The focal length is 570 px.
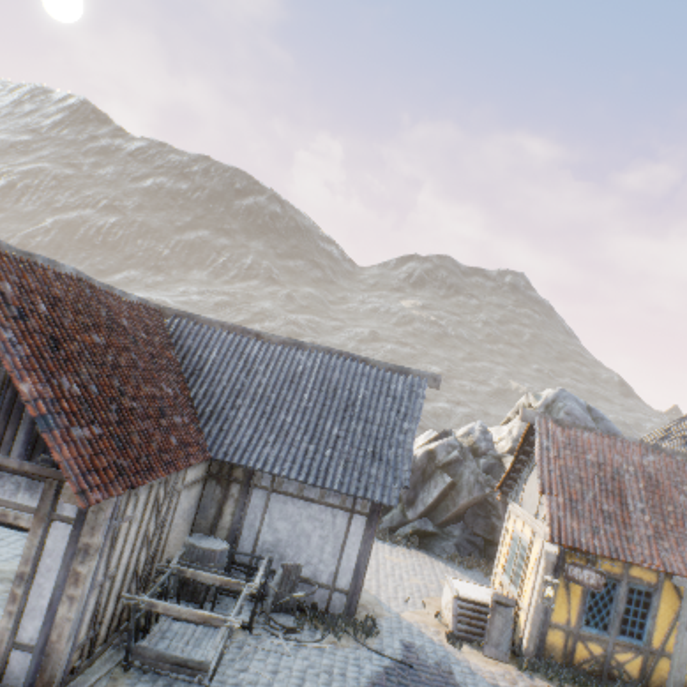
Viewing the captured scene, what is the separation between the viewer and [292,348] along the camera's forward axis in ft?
50.0

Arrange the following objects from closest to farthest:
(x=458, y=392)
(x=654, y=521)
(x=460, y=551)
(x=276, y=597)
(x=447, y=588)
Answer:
(x=276, y=597) < (x=654, y=521) < (x=447, y=588) < (x=460, y=551) < (x=458, y=392)

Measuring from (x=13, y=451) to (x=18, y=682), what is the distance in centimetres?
316

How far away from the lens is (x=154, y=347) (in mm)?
13454

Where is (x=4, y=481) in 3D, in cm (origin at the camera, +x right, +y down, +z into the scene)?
(-475, 196, 841)

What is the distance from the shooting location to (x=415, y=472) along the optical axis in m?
23.1

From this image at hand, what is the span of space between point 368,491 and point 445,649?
164 inches

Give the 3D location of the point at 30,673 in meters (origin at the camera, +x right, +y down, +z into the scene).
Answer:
(-4.22, 4.52, 8.12)

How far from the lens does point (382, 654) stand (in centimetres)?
1183

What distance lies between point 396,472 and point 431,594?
5.80 metres

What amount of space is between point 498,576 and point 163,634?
1004cm

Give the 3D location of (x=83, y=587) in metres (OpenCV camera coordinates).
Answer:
(-3.58, 3.42, 8.25)

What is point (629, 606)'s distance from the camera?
13.1 metres

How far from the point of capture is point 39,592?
825 centimetres

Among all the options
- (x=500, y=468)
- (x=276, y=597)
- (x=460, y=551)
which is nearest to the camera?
(x=276, y=597)

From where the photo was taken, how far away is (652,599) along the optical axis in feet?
42.8

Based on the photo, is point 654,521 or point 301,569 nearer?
point 301,569

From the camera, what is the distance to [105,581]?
351 inches

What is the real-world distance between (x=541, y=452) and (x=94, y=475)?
432 inches

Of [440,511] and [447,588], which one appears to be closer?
[447,588]

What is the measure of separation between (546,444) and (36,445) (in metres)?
11.8

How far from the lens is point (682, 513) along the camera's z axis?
46.3 ft

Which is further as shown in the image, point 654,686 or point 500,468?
point 500,468
